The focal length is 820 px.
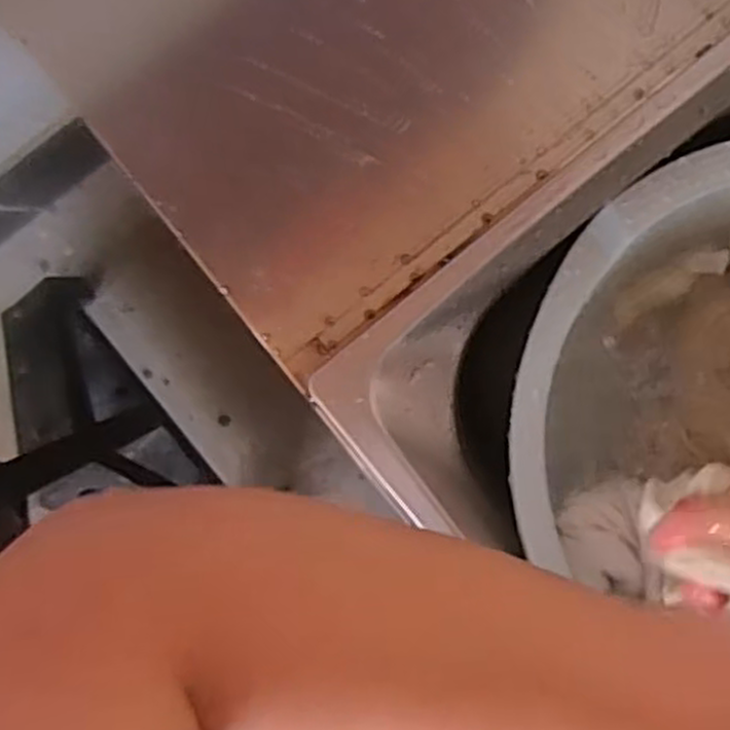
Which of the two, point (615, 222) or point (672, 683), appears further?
point (615, 222)

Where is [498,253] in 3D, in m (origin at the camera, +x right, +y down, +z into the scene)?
(0.073, -0.061, 0.441)

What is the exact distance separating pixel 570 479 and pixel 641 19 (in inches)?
11.57

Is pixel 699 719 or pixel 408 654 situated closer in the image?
pixel 408 654

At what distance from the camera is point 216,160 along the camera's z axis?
45.0 centimetres

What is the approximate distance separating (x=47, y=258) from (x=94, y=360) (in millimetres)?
220

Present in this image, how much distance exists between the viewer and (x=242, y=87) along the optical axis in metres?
0.444

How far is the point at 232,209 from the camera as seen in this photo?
0.454m

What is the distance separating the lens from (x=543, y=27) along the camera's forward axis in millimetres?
422

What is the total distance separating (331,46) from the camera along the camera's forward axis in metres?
0.437

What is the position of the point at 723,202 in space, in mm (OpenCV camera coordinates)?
(216, -98, 469)

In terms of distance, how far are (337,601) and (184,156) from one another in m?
0.285

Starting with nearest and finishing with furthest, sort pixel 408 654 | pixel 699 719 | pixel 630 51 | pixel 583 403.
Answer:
pixel 408 654 < pixel 699 719 < pixel 630 51 < pixel 583 403

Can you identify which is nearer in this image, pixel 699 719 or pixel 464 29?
pixel 699 719

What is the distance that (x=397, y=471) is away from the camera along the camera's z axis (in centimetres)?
45.5

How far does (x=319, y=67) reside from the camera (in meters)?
0.439

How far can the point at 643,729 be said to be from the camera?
289 millimetres

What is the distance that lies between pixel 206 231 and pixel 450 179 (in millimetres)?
137

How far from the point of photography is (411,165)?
440 mm

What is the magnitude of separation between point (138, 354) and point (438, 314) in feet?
2.829

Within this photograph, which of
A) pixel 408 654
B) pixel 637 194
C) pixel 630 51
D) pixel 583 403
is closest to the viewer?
pixel 408 654

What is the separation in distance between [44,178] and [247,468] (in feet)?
1.739

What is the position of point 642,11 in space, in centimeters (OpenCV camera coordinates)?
(14.9, -19.1, 41.4)
